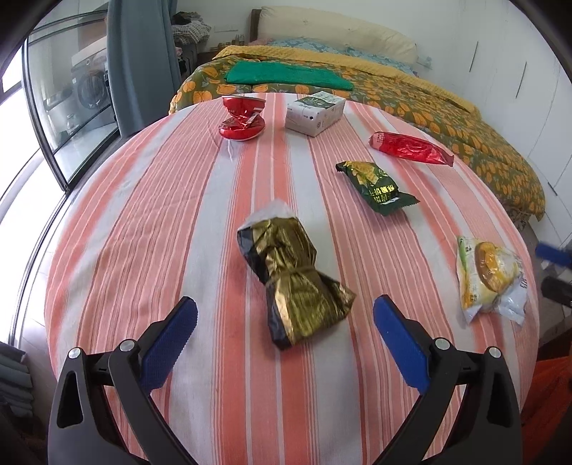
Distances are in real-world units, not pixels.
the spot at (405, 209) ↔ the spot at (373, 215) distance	4.6 cm
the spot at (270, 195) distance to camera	19.4 cm
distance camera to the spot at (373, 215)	19.0 cm
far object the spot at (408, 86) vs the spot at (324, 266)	The spot at (408, 86)
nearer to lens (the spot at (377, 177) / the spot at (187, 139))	The spot at (377, 177)
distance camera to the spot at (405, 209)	20.2 cm
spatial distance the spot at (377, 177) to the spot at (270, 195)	10.8 cm
